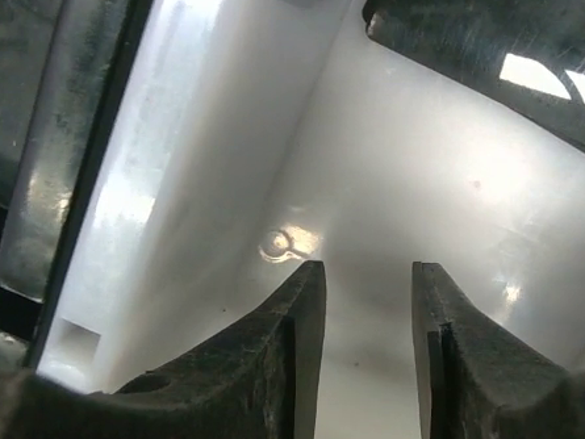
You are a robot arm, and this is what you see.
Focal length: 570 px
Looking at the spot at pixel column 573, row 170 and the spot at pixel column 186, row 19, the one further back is the spot at pixel column 573, row 170.
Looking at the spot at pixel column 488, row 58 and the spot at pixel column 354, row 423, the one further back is the spot at pixel column 354, row 423.
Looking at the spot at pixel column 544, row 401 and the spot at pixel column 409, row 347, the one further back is the spot at pixel column 409, row 347.
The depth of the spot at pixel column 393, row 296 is 166 mm.
